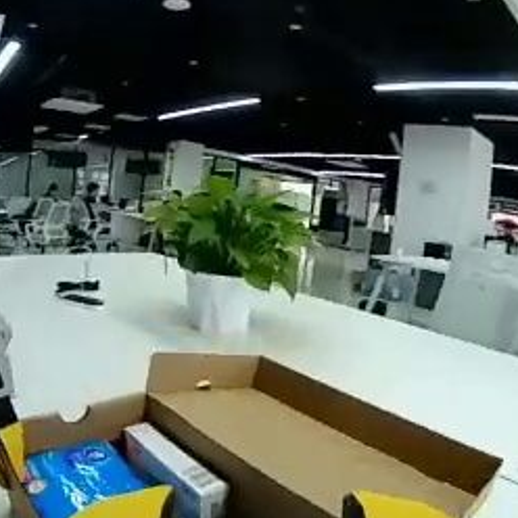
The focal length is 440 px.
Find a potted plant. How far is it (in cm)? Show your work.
Pixel: (237, 241)
Endpoints: (186, 272), (305, 221)
Apparent span = √((305 - 186)² + (272 - 221)²) = 129 px
True span ≈ 26.8 cm
Depth = focal length × true span / apparent span = 440 × 26.8 / 129 = 91.4 cm
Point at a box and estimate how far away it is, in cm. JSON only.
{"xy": [291, 443], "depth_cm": 36.8}
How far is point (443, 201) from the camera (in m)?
5.339
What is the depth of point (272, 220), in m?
0.880
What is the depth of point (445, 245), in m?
5.306
